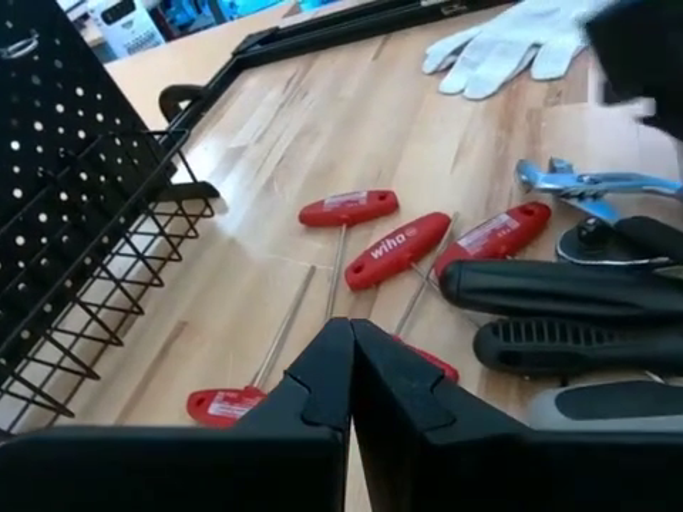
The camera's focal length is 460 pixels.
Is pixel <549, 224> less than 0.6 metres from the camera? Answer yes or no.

Yes

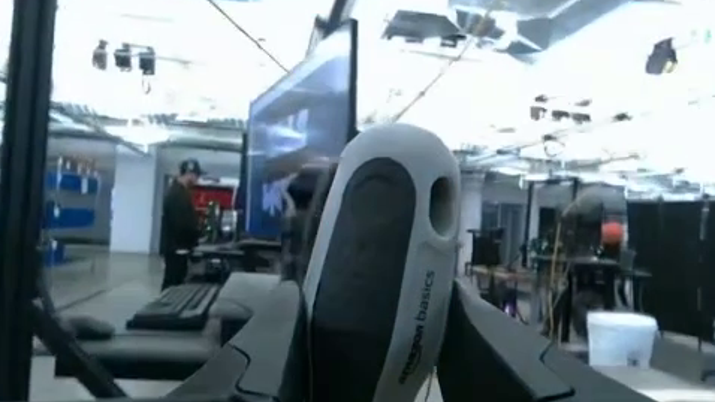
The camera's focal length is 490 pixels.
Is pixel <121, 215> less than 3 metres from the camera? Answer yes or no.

No

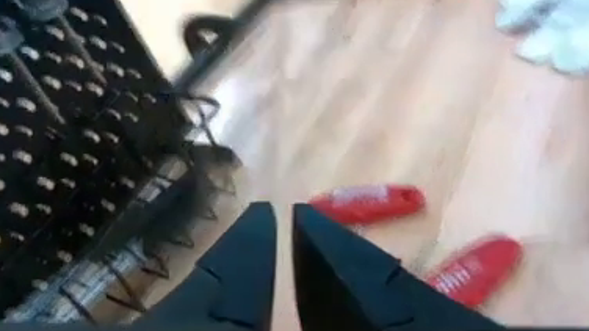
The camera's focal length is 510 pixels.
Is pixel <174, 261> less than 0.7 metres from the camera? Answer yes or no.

Yes

